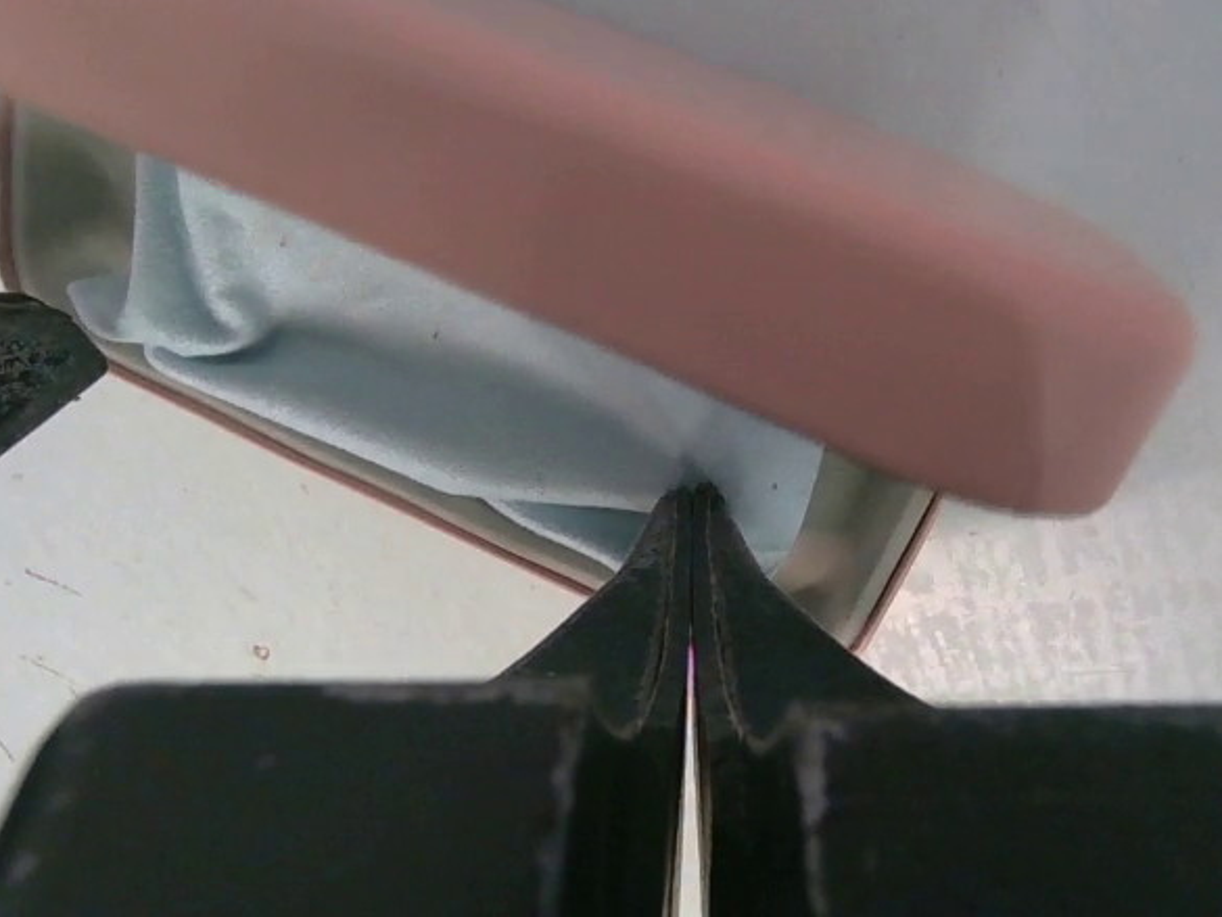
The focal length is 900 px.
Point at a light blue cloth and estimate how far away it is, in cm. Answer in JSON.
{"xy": [308, 331], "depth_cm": 15.7}
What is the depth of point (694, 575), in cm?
10.8
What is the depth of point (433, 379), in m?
0.153
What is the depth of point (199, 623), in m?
0.200
